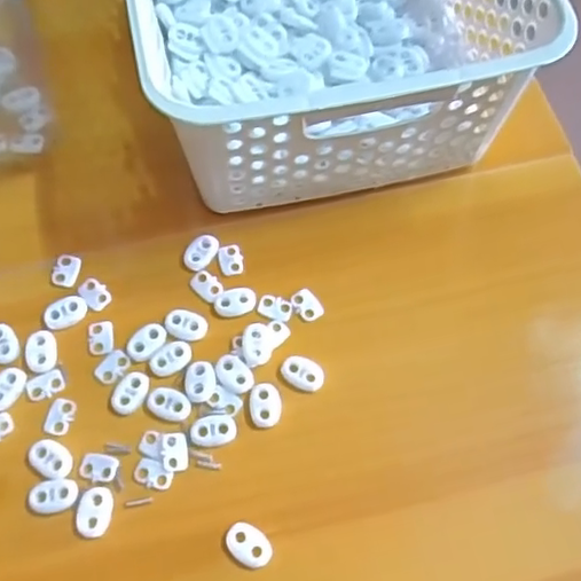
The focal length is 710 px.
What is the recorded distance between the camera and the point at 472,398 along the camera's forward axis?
0.369 meters

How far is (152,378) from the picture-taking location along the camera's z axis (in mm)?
370

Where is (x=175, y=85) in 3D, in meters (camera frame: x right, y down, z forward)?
(-0.064, -0.115, 0.393)

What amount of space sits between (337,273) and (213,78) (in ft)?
0.424

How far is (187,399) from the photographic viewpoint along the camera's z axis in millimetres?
366

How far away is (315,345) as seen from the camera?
0.380 meters

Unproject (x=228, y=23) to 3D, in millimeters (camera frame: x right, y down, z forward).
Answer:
(-35, -152, 397)

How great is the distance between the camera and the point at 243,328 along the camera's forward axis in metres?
0.383

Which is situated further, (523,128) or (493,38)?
(523,128)

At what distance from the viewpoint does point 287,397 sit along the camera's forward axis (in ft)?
1.202

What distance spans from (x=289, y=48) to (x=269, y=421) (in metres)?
0.209

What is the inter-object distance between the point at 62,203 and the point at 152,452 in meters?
0.162

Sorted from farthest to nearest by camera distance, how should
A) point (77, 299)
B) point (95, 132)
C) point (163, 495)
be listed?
point (95, 132) → point (77, 299) → point (163, 495)

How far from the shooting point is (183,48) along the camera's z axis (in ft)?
1.300

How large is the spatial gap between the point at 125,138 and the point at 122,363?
0.146 meters

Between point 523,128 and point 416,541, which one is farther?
point 523,128

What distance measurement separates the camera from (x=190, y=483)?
35.2 cm

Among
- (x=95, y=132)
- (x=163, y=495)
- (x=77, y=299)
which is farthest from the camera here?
(x=95, y=132)

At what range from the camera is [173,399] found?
1.200 feet

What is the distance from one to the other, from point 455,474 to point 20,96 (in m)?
0.332

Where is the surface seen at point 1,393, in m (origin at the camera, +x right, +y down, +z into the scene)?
(-0.147, 0.052, 0.366)

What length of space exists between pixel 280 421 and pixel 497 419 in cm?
11.3
